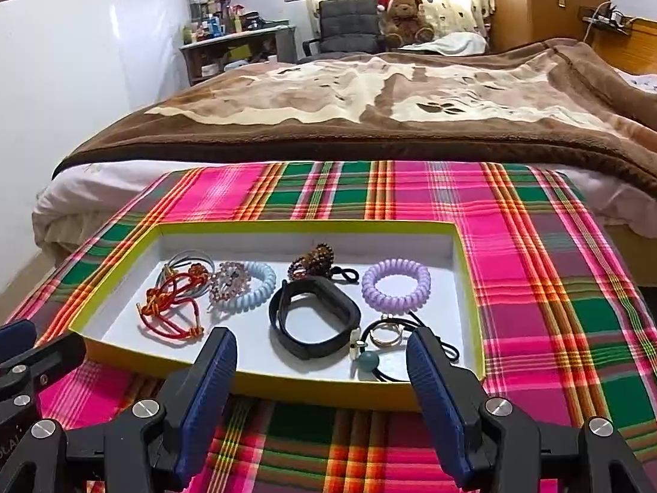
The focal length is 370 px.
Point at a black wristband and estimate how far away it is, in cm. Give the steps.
Pixel: (322, 288)
Edges: (284, 347), (337, 287)
Apparent size = √((337 − 284)² + (347 − 287)²) = 80 px
Physical size ≈ 5.4 cm
Depth = focal length × physical size / apparent size = 370 × 5.4 / 80 = 25.0 cm
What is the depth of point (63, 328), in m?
0.27
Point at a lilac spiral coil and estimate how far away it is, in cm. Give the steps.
Pixel: (389, 305)
Edges: (361, 286), (430, 286)
Apparent size = 430 − 361 = 69 px
Physical size ≈ 5.1 cm
Depth = focal length × physical size / apparent size = 370 × 5.1 / 69 = 27.3 cm
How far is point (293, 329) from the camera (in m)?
0.25
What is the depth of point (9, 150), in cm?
105.2
